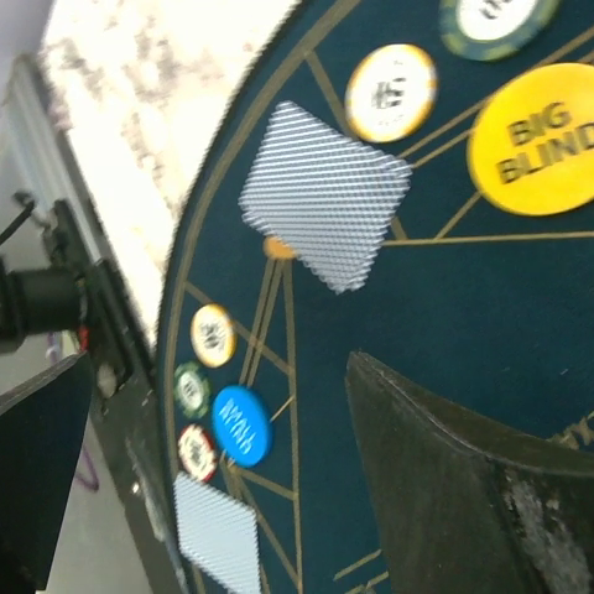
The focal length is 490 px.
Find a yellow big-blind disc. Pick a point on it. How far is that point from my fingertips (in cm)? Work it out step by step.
Where the fingertips would meet: pixel (217, 364), depth ≈ 14.9 cm
Yellow big-blind disc: pixel (550, 136), depth ≈ 16.6 cm
Forward = object depth - fingertip depth = 16.6 - 14.9 = 1.7 cm
Right of the fingertips ≈ 11.4 cm
Down from the fingertips ≈ -7.6 cm
Distance = √(forward² + right² + down²) = √(1.7² + 11.4² + (-7.6)²) = 13.8 cm
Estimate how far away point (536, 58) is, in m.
0.169
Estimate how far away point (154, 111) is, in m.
0.357
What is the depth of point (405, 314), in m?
0.219
